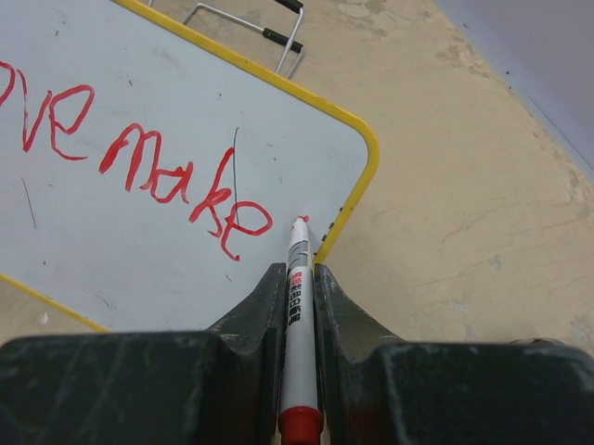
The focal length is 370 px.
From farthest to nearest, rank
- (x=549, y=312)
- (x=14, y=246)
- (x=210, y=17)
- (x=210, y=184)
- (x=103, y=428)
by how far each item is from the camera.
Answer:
(x=210, y=17)
(x=549, y=312)
(x=14, y=246)
(x=210, y=184)
(x=103, y=428)

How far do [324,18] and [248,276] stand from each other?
1.341 ft

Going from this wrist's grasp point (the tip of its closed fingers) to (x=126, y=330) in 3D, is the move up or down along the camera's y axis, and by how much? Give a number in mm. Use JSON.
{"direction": "down", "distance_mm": 51}

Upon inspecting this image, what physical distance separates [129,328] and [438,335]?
11.06 inches

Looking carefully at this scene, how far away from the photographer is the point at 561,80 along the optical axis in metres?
0.452

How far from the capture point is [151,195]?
0.208 metres

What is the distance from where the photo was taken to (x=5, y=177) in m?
0.221

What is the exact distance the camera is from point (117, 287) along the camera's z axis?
23.4 cm

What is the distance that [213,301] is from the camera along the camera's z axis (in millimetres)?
226

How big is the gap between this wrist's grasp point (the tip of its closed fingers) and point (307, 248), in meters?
0.014

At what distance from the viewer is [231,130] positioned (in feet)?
0.618

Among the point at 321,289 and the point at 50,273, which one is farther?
the point at 50,273

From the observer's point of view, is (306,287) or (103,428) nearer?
(103,428)

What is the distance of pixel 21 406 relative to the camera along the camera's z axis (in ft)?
0.098

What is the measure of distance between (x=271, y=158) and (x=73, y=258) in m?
0.149

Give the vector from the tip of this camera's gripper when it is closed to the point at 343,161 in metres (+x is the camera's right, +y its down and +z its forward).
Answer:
(0.021, -0.051, 0.034)

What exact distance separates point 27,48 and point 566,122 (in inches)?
21.97

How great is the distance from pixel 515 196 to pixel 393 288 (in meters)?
0.194

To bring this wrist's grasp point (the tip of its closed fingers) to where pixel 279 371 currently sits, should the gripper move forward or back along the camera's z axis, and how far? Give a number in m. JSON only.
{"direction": "back", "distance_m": 0.059}

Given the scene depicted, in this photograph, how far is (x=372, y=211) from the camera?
15.64 inches

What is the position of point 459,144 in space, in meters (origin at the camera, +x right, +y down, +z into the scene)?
(0.188, -0.102, 0.439)

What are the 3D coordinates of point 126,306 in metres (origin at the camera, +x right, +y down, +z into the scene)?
(-0.117, 0.051, 0.238)

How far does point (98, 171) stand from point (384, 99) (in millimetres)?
346

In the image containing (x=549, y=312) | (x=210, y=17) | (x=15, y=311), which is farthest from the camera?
(x=210, y=17)

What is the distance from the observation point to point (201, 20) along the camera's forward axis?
0.453m

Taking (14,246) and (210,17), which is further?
(210,17)

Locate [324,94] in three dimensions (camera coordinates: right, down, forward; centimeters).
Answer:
(2.4, -16.2, 44.0)
